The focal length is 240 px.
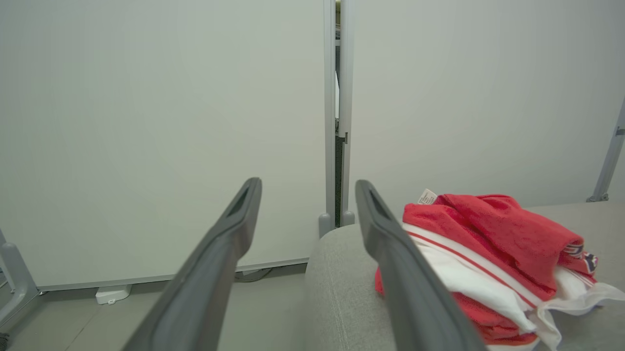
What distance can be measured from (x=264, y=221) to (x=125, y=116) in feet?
1.536

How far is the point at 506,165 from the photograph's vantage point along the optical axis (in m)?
0.822

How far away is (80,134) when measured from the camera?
594 mm

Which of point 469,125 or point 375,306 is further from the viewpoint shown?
point 469,125

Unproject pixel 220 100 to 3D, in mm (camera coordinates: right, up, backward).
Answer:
(-233, 193, -622)

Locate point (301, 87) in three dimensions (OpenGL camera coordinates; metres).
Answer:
(-0.024, 0.234, -0.643)

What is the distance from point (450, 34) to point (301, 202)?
2.125ft

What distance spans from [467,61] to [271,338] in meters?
0.957

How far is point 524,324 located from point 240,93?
663mm

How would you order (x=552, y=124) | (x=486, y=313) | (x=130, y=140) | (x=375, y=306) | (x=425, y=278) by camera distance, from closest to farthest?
1. (x=425, y=278)
2. (x=486, y=313)
3. (x=375, y=306)
4. (x=130, y=140)
5. (x=552, y=124)

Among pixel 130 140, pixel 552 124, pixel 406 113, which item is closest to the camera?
pixel 130 140

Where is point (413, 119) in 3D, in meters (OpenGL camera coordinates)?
(0.312, 0.164, -0.716)

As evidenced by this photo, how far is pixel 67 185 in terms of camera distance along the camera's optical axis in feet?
2.057

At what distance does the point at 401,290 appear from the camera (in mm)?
63

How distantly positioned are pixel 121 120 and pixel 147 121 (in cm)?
6.2

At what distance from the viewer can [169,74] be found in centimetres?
58.4

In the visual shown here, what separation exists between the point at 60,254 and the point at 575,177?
1.841m

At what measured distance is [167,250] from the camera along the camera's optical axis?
2.402 feet

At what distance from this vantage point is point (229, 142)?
66.0cm

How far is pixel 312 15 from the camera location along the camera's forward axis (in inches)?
23.31

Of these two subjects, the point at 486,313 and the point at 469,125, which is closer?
the point at 486,313

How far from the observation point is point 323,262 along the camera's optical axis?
430 mm
